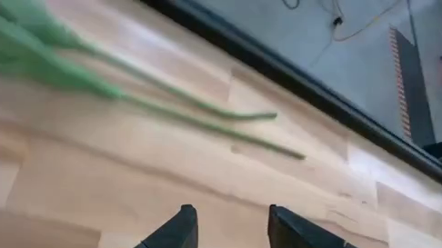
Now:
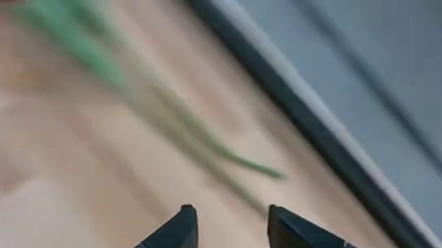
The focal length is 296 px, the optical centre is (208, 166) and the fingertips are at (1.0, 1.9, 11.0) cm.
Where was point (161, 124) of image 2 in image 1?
[169, 114]
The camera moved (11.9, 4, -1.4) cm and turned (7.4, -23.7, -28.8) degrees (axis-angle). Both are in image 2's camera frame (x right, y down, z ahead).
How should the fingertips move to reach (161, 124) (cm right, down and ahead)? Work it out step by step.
Same point in image 1: (169, 114)
Lens distortion: small
With the camera's turn undone = (169, 114) rotated by (-7.4, 23.7, 28.8) degrees = (310, 169)
Parallax in x = 310 - 161 = 149 px
Pixels from centre = 310 - 208 = 102 px
Depth = (focal length · move right - pixels from centre · move ahead) / parallax = (296 · 11.9 - 102 · (-1.4)) / 149 = (3522.4 - (-142.8)) / 149 = 3665.2 / 149 = 24.6 cm
Right of the camera = (x - centre x) · depth / focal length = (161 - 208) · 24.6 / 296 = -3.9 cm
Down from the camera = (y - centre y) · depth / focal length = (124 - 166) · 24.6 / 296 = -3.5 cm
From the fingertips = (right, down, depth) - fingertips = (-3.9, -3.5, 24.6) - (1.0, 1.9, 11.0) = (-4.9, -5.4, 13.6) cm
Is that point where the fingertips would close? no
